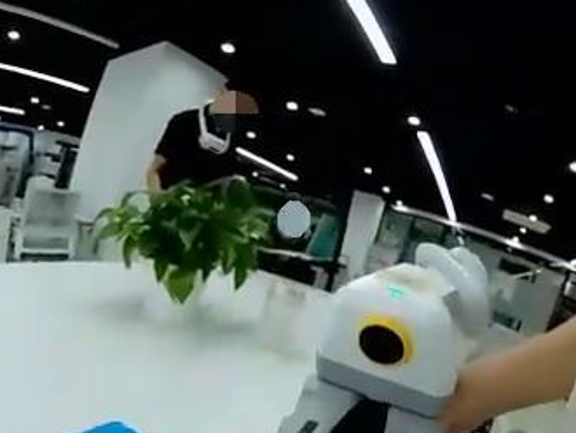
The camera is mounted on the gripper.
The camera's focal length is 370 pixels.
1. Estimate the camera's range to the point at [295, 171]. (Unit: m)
I'd say 5.85 m.
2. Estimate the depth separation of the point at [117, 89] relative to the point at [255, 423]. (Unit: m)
Roughly 2.91 m farther from the camera.
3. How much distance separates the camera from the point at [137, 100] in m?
The camera is 3.10 m from the point at [137, 100].
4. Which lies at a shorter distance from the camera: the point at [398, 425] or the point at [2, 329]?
The point at [398, 425] is the nearer one.
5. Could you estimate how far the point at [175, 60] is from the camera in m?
Close to 3.22 m.
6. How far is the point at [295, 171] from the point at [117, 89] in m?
The distance is about 3.16 m.
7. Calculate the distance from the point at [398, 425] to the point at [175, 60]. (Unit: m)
3.65 m
